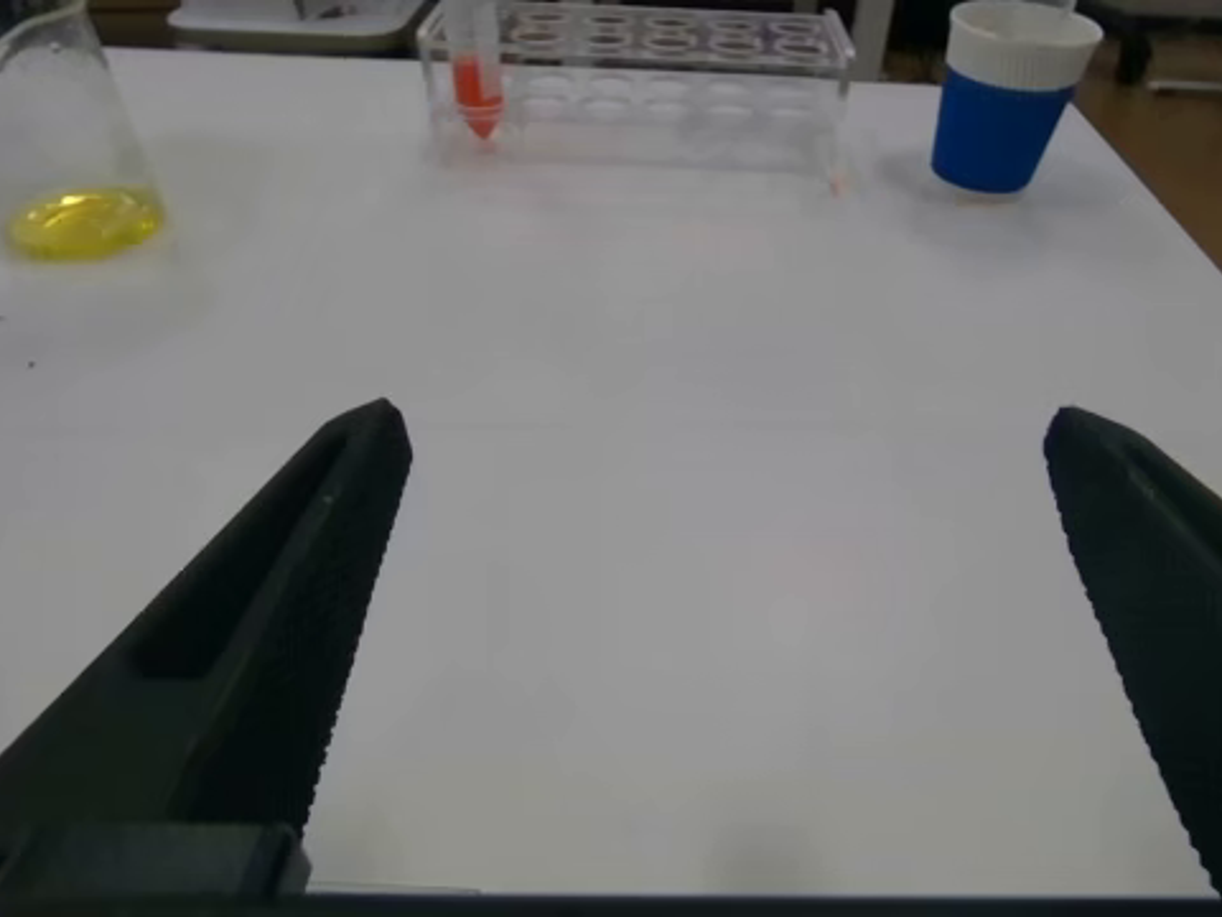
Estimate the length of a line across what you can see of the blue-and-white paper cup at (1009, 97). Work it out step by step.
Physical size: about 6.5 cm
Endpoints: (944, 88), (1064, 106)
Size in pixels = sqrt((1064 - 944)^2 + (106 - 88)^2) = 121 px
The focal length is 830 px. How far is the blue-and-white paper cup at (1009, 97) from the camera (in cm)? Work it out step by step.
Distance = focal length * physical size / size in pixels = 830 * 6.5 / 121 = 44.6 cm
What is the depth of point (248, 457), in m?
0.316
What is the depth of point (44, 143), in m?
0.371
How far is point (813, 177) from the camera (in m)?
0.505
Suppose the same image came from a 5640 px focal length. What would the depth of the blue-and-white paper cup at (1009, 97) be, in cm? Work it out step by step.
Distance = focal length * physical size / size in pixels = 5640 * 6.5 / 121 = 303.0 cm
